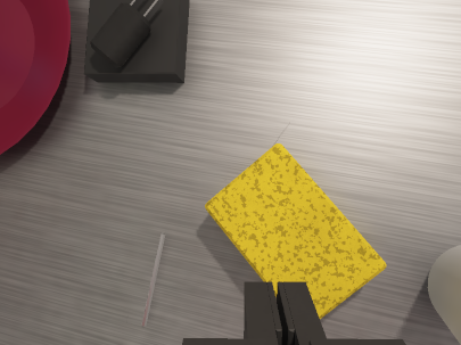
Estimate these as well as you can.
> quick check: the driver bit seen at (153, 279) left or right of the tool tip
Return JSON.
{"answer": "left"}
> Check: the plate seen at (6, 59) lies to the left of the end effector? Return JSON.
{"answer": true}
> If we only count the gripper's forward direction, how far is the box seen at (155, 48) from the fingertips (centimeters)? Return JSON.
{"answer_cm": 18.8}
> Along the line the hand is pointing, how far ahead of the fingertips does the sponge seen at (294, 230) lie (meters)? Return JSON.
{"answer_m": 0.123}
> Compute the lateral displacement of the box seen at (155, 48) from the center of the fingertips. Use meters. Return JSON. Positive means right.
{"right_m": -0.062}
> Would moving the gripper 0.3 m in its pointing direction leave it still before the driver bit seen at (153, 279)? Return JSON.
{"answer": false}
